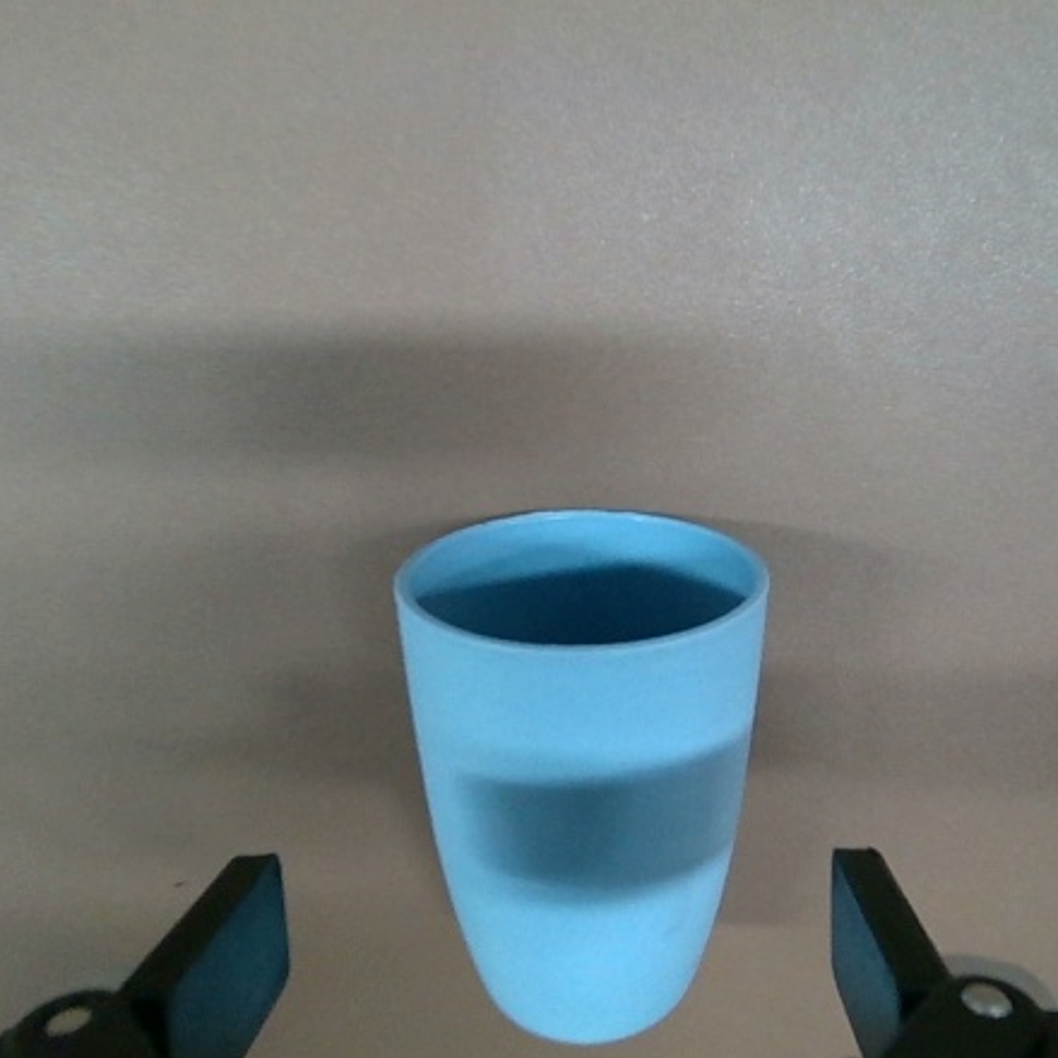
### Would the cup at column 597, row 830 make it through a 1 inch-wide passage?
no

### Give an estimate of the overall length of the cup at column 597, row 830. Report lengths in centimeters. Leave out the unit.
12.0

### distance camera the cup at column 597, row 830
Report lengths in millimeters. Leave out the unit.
179

